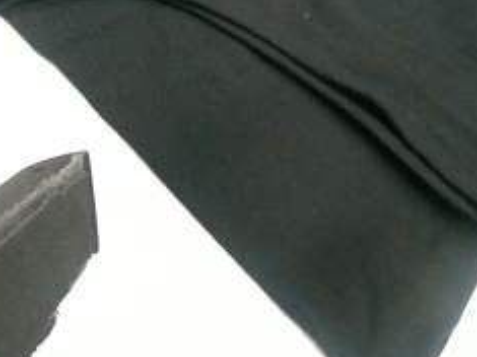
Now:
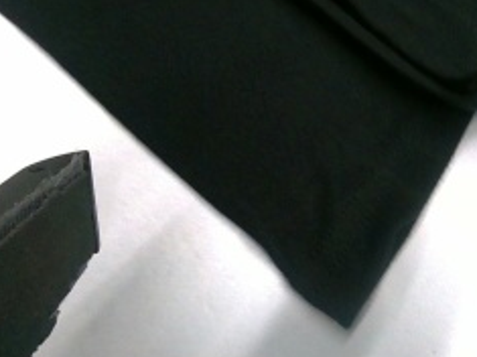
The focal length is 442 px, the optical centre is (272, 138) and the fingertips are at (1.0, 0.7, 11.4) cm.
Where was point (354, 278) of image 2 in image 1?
out of view
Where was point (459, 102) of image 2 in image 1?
out of view
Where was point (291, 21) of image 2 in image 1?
[343, 137]
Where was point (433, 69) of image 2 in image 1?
[467, 193]
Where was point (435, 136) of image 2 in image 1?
[469, 253]
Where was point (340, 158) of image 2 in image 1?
[387, 269]
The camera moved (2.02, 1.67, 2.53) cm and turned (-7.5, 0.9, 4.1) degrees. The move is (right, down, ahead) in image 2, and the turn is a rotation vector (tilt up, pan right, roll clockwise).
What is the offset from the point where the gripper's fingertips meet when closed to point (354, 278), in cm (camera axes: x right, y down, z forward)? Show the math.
Same point in image 1: out of view, so can't triangulate
Estimated depth ≈ 12.1 cm
Right of the camera = (x - centre x) · depth / focal length = (354 - 272) · 12.1 / 442 = 2.2 cm
Down from the camera = (y - centre y) · depth / focal length = (278 - 138) · 12.1 / 442 = 3.8 cm
Offset = (right, down, depth) - fingertips = (2.2, 3.8, 12.1) - (1.0, 0.7, 11.4) = (1.2, 3.1, 0.7) cm
Between the fingers? no
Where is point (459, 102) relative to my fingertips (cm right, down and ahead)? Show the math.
Same point in image 1: out of view, so can't triangulate
Estimated depth ≈ 14.2 cm
Right of the camera = (x - centre x) · depth / focal length = (459 - 272) · 14.2 / 442 = 6.0 cm
Down from the camera = (y - centre y) · depth / focal length = (102 - 138) · 14.2 / 442 = -1.2 cm
Offset = (right, down, depth) - fingertips = (6.0, -1.2, 14.2) - (1.0, 0.7, 11.4) = (5.0, -1.9, 2.8) cm
Between the fingers? no
